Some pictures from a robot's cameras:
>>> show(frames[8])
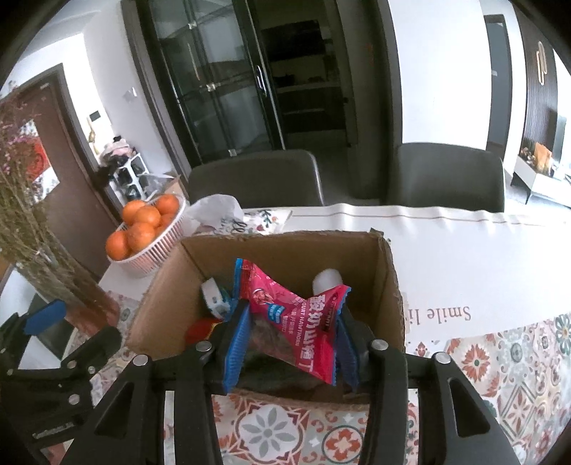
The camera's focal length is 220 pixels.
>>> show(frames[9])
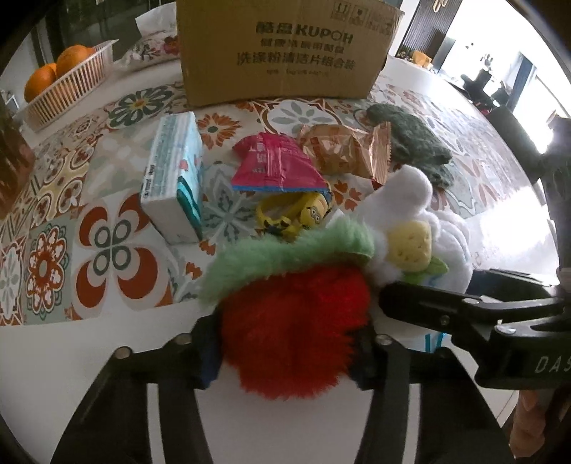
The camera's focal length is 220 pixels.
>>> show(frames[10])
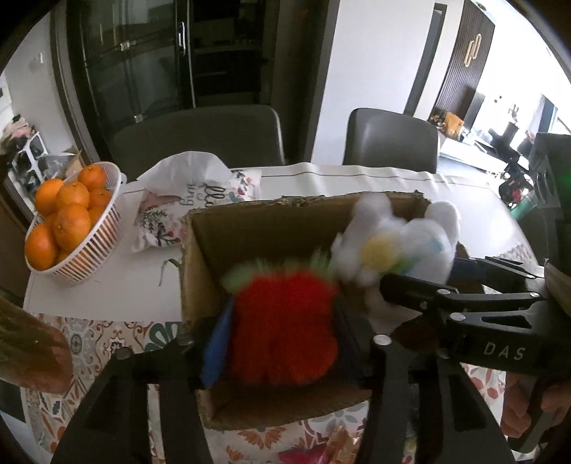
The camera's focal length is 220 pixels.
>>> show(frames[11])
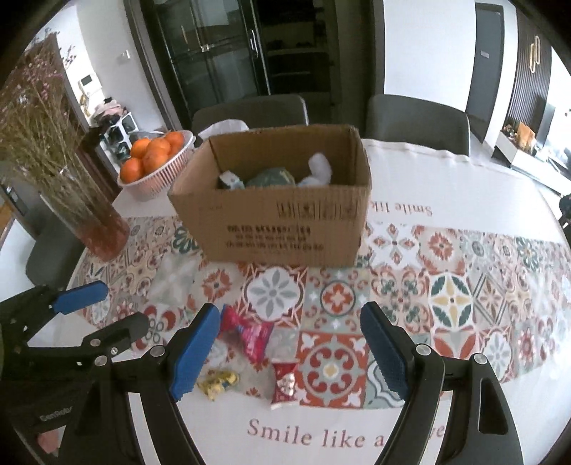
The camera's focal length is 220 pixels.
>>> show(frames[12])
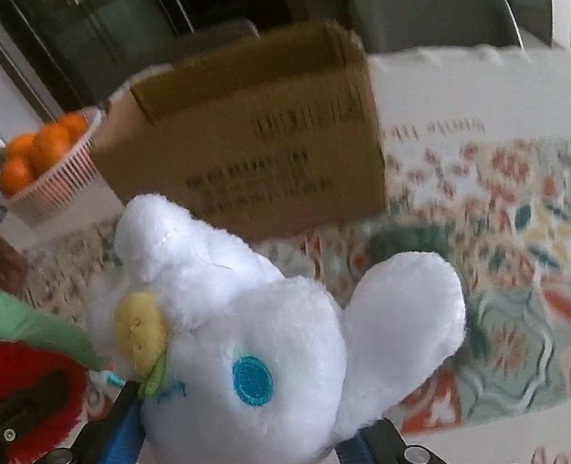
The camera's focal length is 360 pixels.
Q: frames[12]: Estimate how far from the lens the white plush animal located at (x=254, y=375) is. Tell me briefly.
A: 7.8 cm from the camera.
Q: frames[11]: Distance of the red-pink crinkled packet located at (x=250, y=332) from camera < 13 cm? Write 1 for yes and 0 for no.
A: 0
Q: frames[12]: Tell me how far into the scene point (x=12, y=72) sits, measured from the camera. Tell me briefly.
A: Point (x=12, y=72) sits about 122.8 cm away.
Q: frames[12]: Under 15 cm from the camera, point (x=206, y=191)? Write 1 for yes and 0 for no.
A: 0
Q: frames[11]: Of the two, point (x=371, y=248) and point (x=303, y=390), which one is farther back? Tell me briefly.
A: That's point (x=371, y=248).
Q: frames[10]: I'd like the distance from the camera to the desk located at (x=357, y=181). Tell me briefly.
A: It's about 44.0 cm away.
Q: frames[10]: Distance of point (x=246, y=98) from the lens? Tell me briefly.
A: That's 125.1 cm.
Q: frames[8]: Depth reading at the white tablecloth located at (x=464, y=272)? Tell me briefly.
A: 28.9 cm.
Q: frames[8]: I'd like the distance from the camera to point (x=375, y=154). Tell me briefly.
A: Approximately 135.7 cm.
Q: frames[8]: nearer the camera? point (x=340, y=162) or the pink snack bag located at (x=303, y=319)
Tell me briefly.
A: The pink snack bag located at (x=303, y=319).
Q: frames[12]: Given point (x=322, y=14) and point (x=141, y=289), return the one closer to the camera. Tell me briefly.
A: Point (x=141, y=289) sits closer.
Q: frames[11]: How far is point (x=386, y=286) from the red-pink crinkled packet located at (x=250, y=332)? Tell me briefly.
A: Just about 20.0 cm.
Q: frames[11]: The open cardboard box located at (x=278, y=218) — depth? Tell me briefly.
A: About 24.1 cm from the camera.
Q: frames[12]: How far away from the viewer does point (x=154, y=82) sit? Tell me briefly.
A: 36.7 cm or so.
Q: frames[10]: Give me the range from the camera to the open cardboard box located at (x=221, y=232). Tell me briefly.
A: 17.7 cm.
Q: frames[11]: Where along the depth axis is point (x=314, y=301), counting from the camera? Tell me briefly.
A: Around 29.7 cm.
